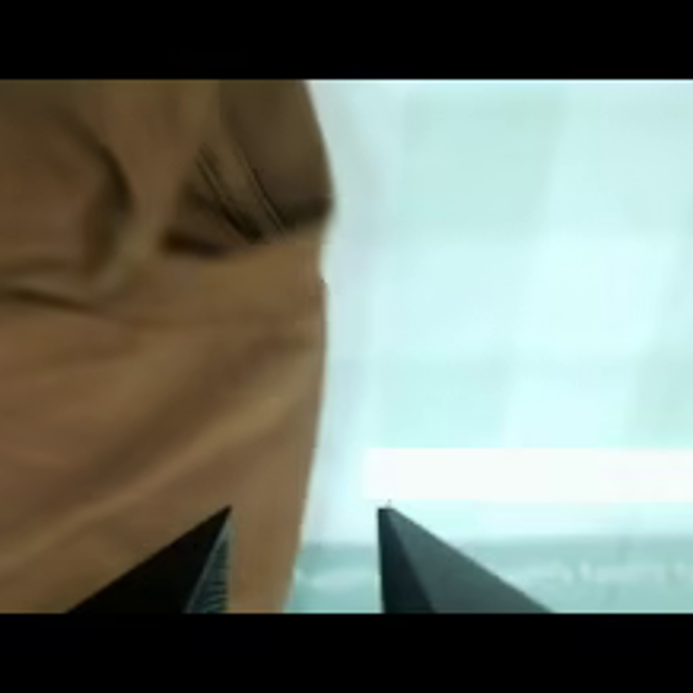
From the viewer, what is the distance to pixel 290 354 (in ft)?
0.769

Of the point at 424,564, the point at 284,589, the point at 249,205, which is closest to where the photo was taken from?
the point at 424,564

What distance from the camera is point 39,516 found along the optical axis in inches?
10.00

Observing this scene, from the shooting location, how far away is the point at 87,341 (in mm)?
225

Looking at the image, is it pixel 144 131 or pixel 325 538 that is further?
pixel 325 538

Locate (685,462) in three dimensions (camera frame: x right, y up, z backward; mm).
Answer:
(128, -44, -283)

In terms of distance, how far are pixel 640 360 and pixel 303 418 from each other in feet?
0.382

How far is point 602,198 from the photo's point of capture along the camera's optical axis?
0.730 feet

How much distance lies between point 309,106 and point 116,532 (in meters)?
0.165

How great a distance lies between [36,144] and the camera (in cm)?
19.5

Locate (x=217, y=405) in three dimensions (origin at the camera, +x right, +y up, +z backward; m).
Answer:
(-0.043, -0.020, -0.239)

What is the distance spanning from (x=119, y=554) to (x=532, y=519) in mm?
161

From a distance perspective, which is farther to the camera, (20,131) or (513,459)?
(513,459)

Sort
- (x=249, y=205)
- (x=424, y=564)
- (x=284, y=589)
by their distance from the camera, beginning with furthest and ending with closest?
(x=284, y=589), (x=249, y=205), (x=424, y=564)

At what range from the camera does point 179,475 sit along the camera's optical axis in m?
0.251

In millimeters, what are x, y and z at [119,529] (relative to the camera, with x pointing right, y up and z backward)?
(-84, -67, -261)

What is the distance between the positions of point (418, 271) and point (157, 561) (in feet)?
0.397

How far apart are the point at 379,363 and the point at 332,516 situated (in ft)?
0.230

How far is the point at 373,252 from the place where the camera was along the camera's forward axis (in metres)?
0.224

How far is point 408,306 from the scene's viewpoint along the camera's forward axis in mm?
234

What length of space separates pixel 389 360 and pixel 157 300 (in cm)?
7.8

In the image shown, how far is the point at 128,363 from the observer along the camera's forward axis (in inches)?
9.07

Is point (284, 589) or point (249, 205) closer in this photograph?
point (249, 205)
